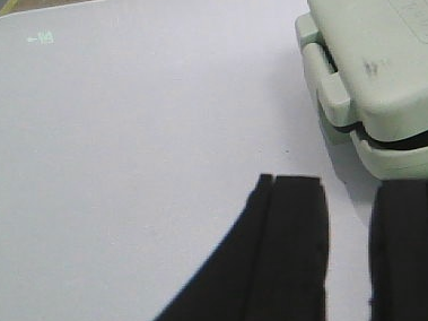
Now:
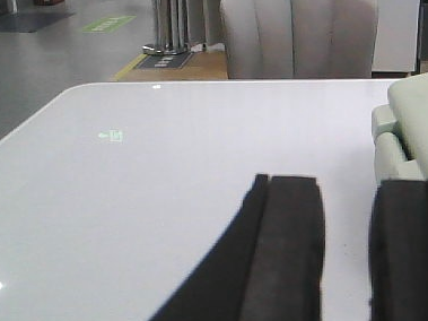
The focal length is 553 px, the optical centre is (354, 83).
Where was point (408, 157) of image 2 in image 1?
[333, 67]
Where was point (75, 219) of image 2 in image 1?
[27, 167]
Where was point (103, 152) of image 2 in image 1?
[36, 92]
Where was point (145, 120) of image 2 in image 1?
[71, 50]
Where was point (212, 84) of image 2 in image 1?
out of view
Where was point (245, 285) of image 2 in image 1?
on the gripper
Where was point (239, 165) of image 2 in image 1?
[176, 85]
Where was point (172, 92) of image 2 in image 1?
[91, 12]
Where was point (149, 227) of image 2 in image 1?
[101, 163]
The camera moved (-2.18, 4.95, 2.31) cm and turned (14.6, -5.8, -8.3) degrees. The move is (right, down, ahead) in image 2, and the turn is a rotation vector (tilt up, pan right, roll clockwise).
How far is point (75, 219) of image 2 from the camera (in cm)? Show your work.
In image 1: (27, 167)
Lens distortion: small
With the camera's turn undone = (27, 167) rotated by (-14.6, 5.8, 8.3) degrees = (63, 265)
Disparity in y = 265 - 219 = 46 px
Pixels from centre = 265 - 83 = 182 px
Depth = (focal length * move down - pixels from centre * move ahead) / disparity = (553 * 4.95 - 182 * 2.31) / 46 = (2737.35 - 420.42) / 46 = 2316.93 / 46 = 50.4 cm
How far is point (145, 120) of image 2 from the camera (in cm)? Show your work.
In image 1: (71, 50)
Lens distortion: small
With the camera's turn undone = (71, 50) rotated by (-14.6, 5.8, 8.3) degrees = (134, 155)
Disparity in y = 155 - 120 = 35 px
Pixels from centre = 155 - 83 = 72 px
Depth = (focal length * move down - pixels from centre * move ahead) / disparity = (553 * 4.95 - 72 * 2.31) / 35 = (2737.35 - 166.32) / 35 = 2571.03 / 35 = 73.5 cm
